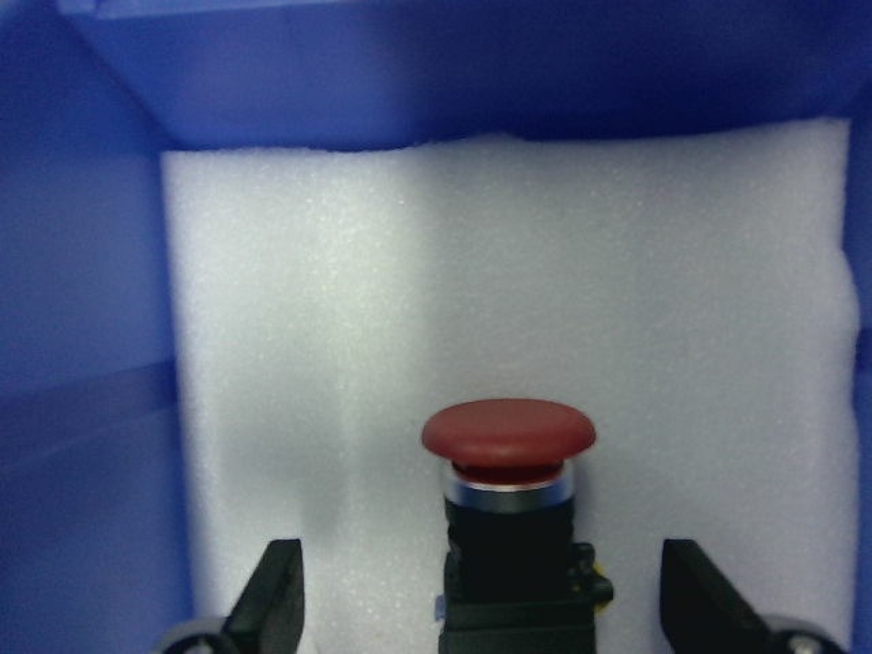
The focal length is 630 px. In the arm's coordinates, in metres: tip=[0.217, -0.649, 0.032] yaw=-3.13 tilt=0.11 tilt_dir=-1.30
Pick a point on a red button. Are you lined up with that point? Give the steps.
Red button: pixel (507, 477)
Spot straight below the gripper: (488, 556)
Offset right in the picture ≈ 0.003 m
Offset up in the picture ≈ 0.027 m
Picture right, in the arm's axes = (cos(yaw), sin(yaw)) = (cos(-3.13), sin(-3.13)) = (-1.000, -0.012)
Picture up, in the arm's axes = (-sin(yaw), cos(yaw)) = (0.012, -1.000)
Move = offset right × picture right + offset up × picture up = 0.003 × (-1.000, -0.012) + 0.027 × (0.012, -1.000) = (-0.003, -0.027) m
Goal = tip + move = (0.217, -0.649) + (-0.003, -0.027) = (0.214, -0.676) m
Distance to move = √((-0.003)² + (-0.027)²) = 0.027 m
Lined up (within 0.02 m)? 0.027 ≥ 0.02, so no
